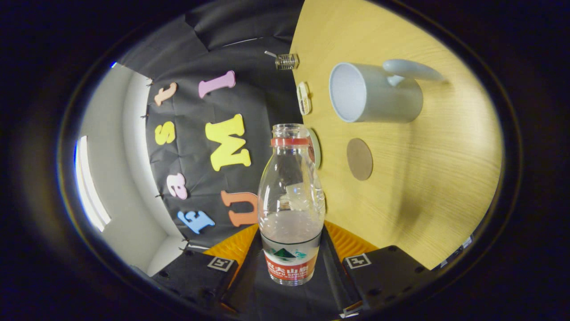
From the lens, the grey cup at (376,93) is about 9.2 centimeters away.
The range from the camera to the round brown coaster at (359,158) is 29.5 centimeters.
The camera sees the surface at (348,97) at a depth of 12.7 centimeters.
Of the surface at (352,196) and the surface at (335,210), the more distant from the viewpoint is the surface at (335,210).
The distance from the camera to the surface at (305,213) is 10.2 centimeters.
